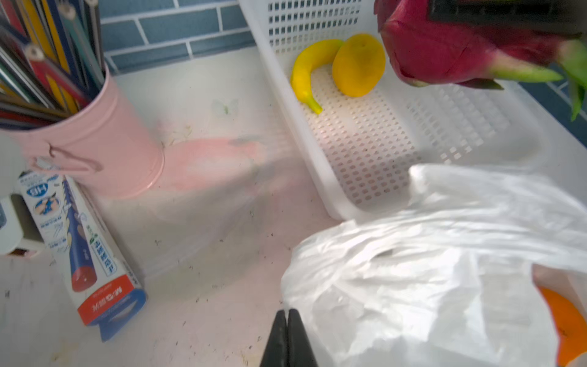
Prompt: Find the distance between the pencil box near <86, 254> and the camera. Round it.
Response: about 0.21 meters

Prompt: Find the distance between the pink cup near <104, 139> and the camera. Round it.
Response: about 0.19 meters

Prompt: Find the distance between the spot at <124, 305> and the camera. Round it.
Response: about 0.21 meters

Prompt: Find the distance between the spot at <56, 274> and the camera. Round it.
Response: about 0.22 meters

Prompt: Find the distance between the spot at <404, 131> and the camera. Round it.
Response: about 0.34 meters

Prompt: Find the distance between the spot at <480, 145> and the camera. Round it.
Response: about 0.26 meters

